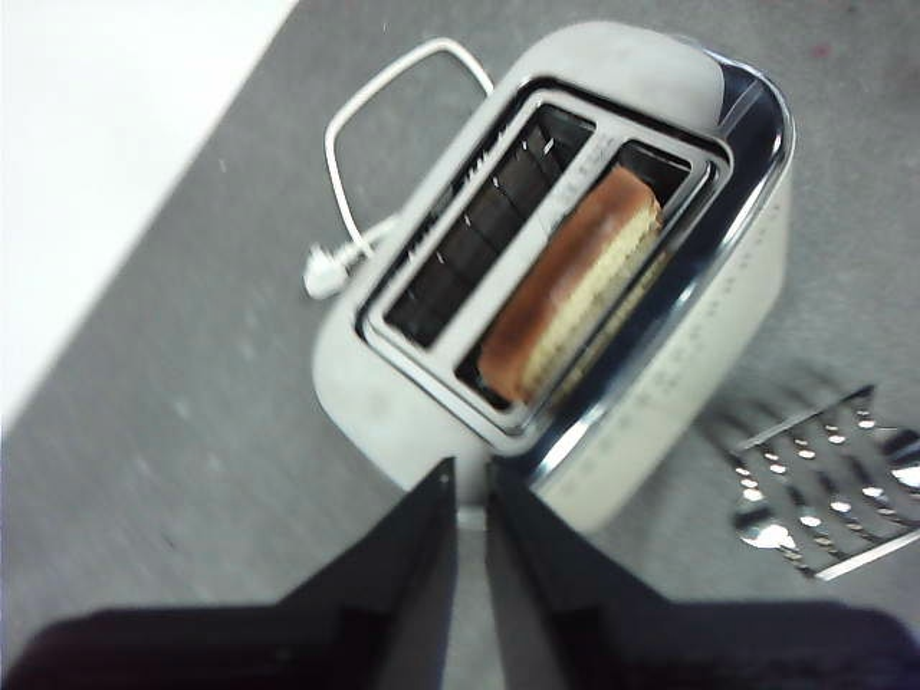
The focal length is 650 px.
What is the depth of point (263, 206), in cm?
64.9
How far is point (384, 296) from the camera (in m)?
0.332
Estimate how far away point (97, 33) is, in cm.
58.8
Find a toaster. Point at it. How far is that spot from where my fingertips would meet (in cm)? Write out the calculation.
Where the fingertips would meet: pixel (476, 502), depth ~ 12.3 cm
Toaster: pixel (605, 94), depth ~ 31.2 cm
Forward = object depth - fingertip depth = 31.2 - 12.3 = 18.9 cm
Right of the fingertips ~ 6.3 cm
Down from the fingertips ~ -15.0 cm
Straight-line distance = sqrt(forward**2 + right**2 + down**2) = sqrt(18.9**2 + 6.3**2 + (-15.0)**2) = 24.9 cm
